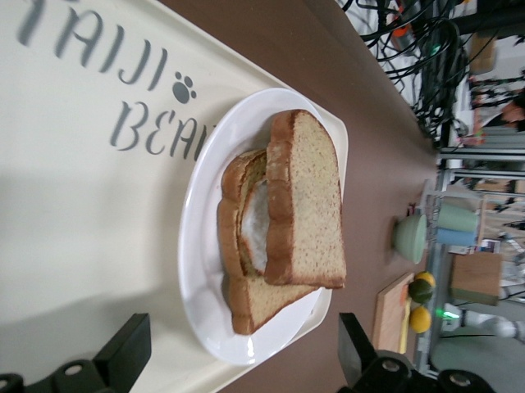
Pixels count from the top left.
[INFO] Up/down to aim the gripper at the top slice seen at (312, 205) (camera frame): up
[INFO] forward gap from fingertips along the gripper's axis to the plate seen at (201, 278): 0.05 meters
[INFO] the plate seen at (201, 278) lateral position vs fingertips: 0.03 meters to the left
[INFO] fingertips to the top slice seen at (312, 205) along approach axis: 0.09 meters
[INFO] L/R of the top slice seen at (312, 205) w.r.t. gripper: right
